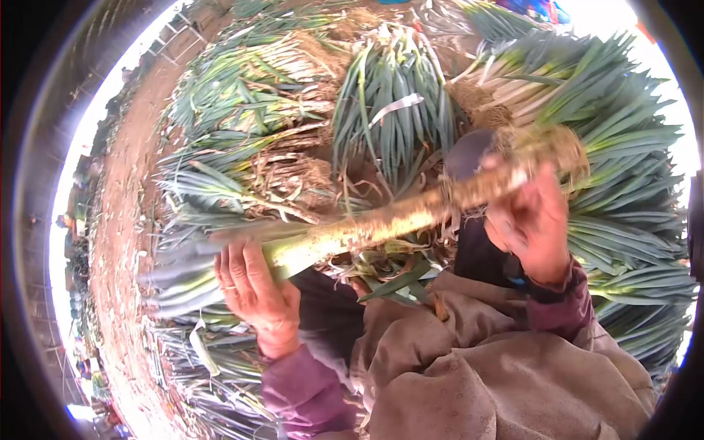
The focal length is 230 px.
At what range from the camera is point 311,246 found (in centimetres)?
20.0

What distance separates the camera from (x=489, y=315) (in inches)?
11.29

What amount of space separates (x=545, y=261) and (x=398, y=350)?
247 millimetres

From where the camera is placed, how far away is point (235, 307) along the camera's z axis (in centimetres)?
20.9

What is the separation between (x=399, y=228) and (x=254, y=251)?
0.141 metres

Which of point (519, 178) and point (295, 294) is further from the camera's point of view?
point (295, 294)

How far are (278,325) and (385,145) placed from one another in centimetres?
74.3

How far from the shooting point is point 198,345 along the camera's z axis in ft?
2.054

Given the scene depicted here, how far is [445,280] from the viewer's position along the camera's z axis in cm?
42.3

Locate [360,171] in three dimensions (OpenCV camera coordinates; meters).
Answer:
(-0.008, -0.207, 0.829)

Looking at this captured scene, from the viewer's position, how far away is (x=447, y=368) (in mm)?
221

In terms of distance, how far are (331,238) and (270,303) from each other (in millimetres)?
92

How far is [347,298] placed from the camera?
498 millimetres

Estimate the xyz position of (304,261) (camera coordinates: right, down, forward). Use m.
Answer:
(-0.054, 0.032, 0.206)

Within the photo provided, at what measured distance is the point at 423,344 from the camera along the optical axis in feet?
0.981

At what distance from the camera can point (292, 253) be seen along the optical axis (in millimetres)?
206

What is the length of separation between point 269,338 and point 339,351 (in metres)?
0.184

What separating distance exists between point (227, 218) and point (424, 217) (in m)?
0.887

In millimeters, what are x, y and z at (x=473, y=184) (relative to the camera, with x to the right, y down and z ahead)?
(89, -35, 164)
